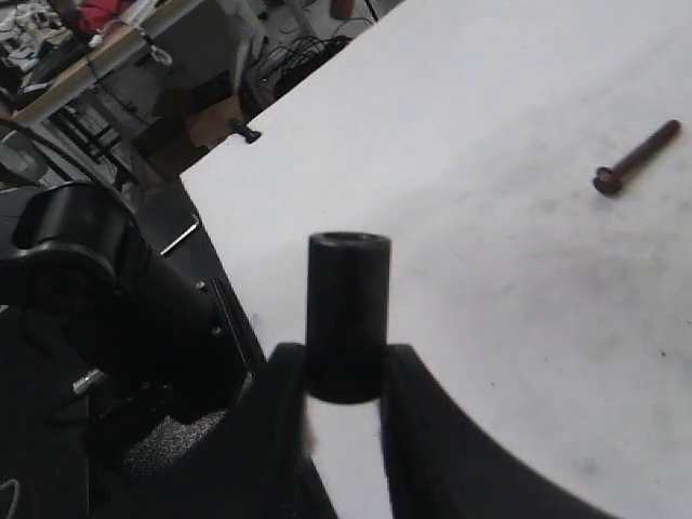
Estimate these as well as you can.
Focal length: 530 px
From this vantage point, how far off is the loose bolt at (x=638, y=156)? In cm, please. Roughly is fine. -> Around 36 cm.
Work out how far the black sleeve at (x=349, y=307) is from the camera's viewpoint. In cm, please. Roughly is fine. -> Close to 11 cm.
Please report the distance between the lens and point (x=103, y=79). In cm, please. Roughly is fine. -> Approximately 161 cm.
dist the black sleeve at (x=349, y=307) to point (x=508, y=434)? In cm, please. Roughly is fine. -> About 22 cm.
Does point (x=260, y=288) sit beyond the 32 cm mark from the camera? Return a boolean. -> true
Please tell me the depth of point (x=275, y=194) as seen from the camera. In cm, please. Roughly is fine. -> It's roughly 58 cm from the lens.
